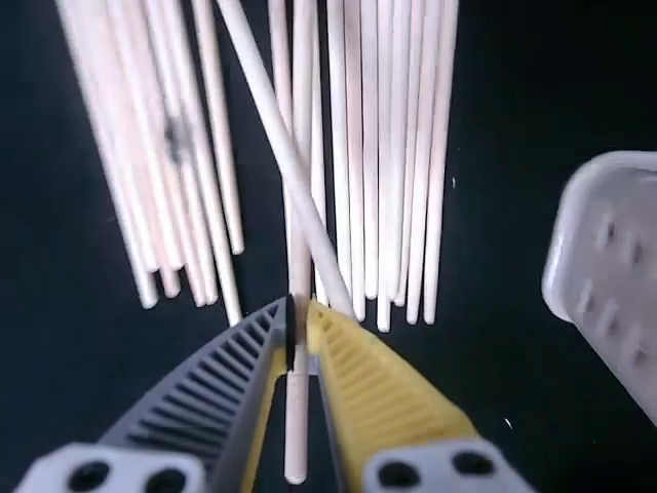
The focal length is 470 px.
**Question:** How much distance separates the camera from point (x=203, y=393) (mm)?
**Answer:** 94 millimeters

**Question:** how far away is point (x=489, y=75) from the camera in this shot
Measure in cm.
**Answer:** 17.2 centimeters

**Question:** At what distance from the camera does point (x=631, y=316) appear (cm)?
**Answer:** 14.5 centimeters

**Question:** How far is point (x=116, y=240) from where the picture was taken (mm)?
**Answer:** 208 millimeters

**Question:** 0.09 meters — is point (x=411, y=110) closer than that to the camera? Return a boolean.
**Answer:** false

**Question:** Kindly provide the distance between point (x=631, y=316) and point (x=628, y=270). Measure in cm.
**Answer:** 1.4 centimeters

